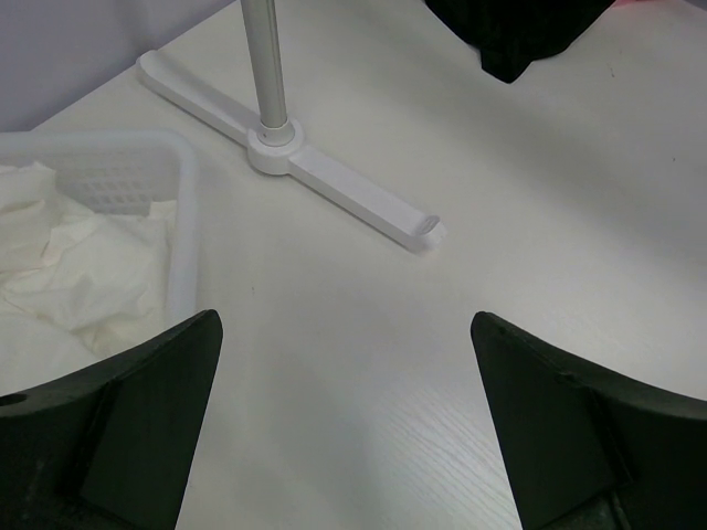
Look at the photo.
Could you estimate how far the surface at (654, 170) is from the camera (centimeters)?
The surface at (654, 170) sits about 43.1 cm away.
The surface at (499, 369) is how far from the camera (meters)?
The depth is 0.125 m.
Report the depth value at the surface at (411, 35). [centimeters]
Around 50.8 cm.
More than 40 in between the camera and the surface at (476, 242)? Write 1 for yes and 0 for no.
0
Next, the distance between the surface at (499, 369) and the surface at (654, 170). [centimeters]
Close to 42.2 cm.
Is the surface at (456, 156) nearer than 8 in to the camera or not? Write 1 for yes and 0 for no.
0
